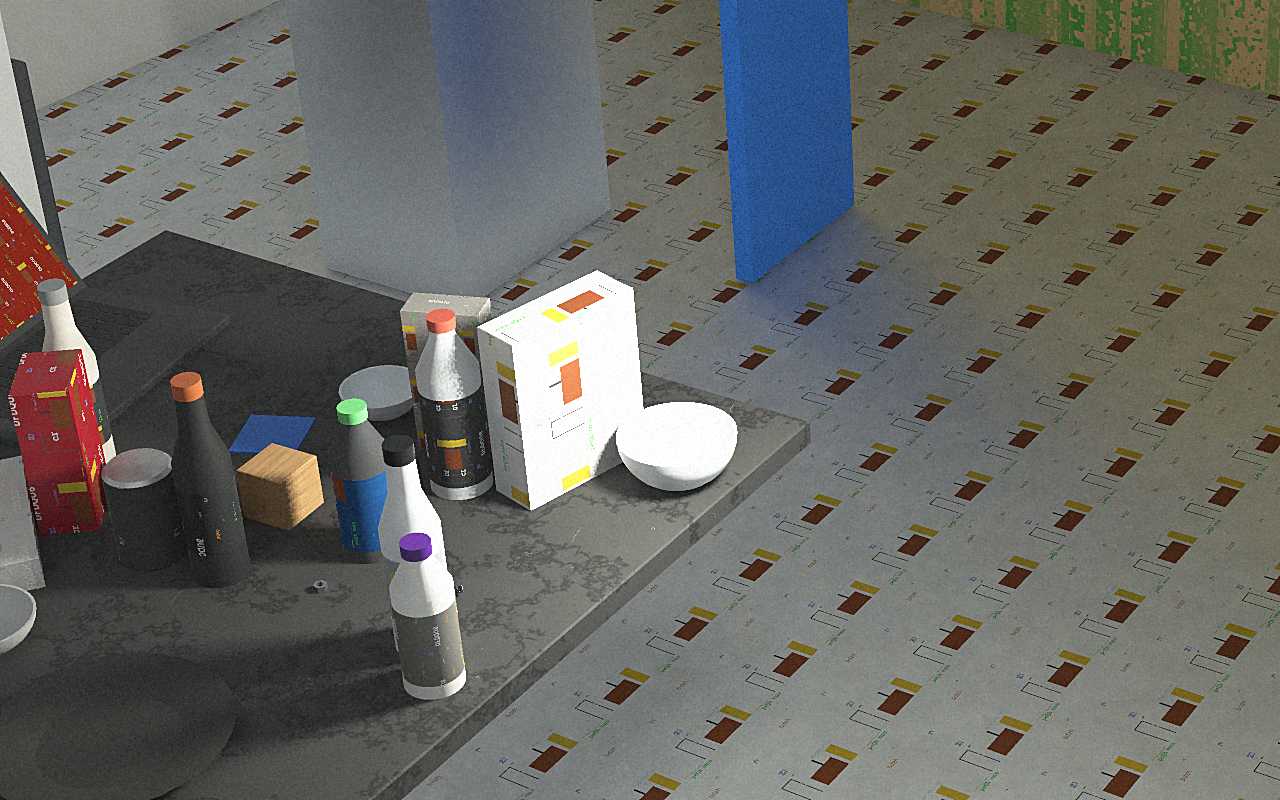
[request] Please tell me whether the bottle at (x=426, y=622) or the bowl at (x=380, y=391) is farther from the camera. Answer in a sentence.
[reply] When the bottle at (x=426, y=622) and the bowl at (x=380, y=391) are compared by camera distance, the farther is the bowl.
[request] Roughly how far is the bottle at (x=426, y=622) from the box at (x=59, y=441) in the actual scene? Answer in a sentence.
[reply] distance from the bottle at (x=426, y=622) to the box at (x=59, y=441) is roughly 0.52 m
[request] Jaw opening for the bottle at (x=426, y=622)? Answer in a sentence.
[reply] The span of the bottle at (x=426, y=622) from edge to edge is 0.06 m.
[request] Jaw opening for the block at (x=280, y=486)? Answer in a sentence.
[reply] The width across the block at (x=280, y=486) works out to 0.08 m.
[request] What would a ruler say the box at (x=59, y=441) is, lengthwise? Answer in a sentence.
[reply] The actual length of the box at (x=59, y=441) is close to 0.20 m.
